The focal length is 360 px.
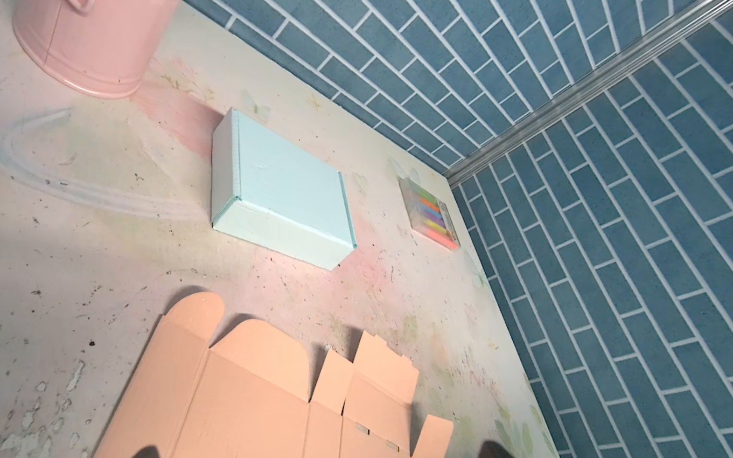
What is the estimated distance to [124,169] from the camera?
268 mm

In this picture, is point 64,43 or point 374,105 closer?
point 64,43

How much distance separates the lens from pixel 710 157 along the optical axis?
716 mm

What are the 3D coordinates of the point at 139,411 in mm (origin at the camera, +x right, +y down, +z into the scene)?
(-141, 106, 202)

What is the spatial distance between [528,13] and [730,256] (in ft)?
1.608

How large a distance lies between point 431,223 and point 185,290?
493mm

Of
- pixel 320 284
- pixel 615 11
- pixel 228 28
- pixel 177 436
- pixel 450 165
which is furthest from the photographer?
pixel 450 165

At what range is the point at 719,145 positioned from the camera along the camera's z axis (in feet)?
2.342

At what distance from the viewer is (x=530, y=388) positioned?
2.409 feet

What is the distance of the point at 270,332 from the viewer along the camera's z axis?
12.07 inches

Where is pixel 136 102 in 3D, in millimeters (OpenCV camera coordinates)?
(-208, -106, 306)

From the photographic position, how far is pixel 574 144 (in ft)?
2.807

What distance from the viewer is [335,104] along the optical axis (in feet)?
2.101

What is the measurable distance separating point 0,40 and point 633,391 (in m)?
0.957

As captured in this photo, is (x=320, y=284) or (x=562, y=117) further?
(x=562, y=117)

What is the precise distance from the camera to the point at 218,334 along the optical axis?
26.9 centimetres

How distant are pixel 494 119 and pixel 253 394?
2.614ft

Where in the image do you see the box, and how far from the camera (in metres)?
(262, 429), 0.261 metres
